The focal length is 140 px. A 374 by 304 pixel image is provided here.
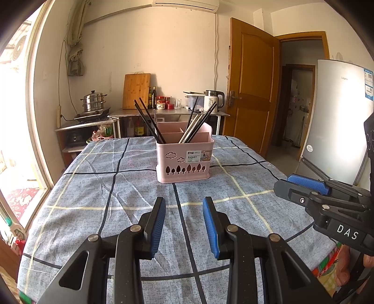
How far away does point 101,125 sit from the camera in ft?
3.963

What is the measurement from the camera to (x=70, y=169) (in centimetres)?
38.2

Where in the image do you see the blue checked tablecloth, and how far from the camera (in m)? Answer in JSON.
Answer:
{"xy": [116, 200], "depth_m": 0.296}

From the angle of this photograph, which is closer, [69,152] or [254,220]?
[254,220]

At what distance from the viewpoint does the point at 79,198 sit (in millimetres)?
281

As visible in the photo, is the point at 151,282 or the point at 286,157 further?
the point at 286,157

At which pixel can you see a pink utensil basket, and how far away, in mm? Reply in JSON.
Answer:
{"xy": [184, 161], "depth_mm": 364}

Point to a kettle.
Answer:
(212, 100)

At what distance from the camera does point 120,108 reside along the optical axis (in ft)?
5.002

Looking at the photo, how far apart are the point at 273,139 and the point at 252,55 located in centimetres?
210.5

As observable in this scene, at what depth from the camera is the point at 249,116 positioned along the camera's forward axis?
1556 mm

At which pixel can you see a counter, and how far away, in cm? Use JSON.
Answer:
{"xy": [168, 112], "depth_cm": 136.4}

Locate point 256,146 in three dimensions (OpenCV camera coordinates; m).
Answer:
(0.969, -0.233, 1.795)

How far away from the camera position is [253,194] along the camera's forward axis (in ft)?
1.122

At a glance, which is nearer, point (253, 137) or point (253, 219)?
point (253, 219)

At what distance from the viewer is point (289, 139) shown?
2.933 meters

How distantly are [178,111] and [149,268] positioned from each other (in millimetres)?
1423

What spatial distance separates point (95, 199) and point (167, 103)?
59.95 inches

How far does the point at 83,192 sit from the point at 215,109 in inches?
52.52

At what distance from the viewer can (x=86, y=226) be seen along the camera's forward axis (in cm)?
21.9

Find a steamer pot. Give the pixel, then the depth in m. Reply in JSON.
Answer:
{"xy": [93, 101], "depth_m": 1.141}

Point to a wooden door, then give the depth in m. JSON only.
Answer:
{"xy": [253, 93], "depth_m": 1.414}

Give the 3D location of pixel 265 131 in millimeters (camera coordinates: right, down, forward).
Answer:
(1090, -442, 1706)
